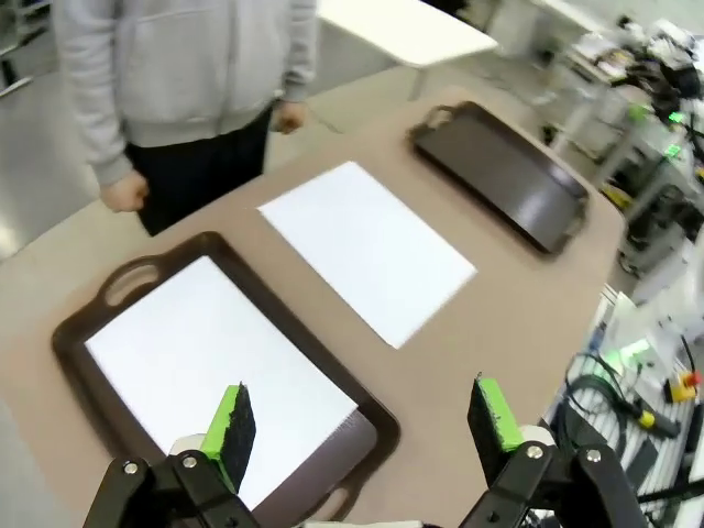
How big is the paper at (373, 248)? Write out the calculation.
True size ≈ 30.2 cm
Endpoints: (308, 182), (436, 311)
Size in the image = sqrt((436 - 308)^2 + (311 - 182)^2) = 182 px
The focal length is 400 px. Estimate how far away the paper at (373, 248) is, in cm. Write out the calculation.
Depth = focal length * true size / size in the image = 400 * 30.2 / 182 = 66.4 cm
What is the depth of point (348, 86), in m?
2.514
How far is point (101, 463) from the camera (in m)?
0.370
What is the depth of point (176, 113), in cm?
58.1
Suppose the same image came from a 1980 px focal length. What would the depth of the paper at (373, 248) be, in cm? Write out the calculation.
Depth = focal length * true size / size in the image = 1980 * 30.2 / 182 = 328.5 cm
